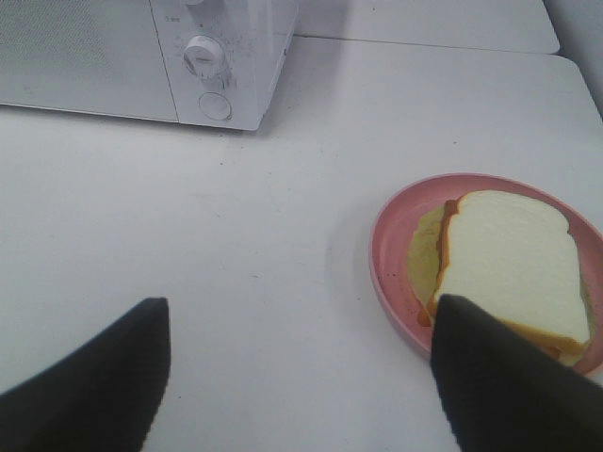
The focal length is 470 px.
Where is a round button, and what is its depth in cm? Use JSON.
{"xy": [214, 105], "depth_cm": 51.2}
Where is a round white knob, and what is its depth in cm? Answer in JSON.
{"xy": [203, 52], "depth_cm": 44.7}
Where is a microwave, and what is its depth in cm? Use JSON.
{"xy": [185, 61], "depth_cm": 45.7}
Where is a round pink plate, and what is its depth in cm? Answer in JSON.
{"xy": [397, 221], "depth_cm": 44.0}
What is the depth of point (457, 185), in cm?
45.9
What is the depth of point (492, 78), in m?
0.626
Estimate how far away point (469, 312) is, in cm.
10.6
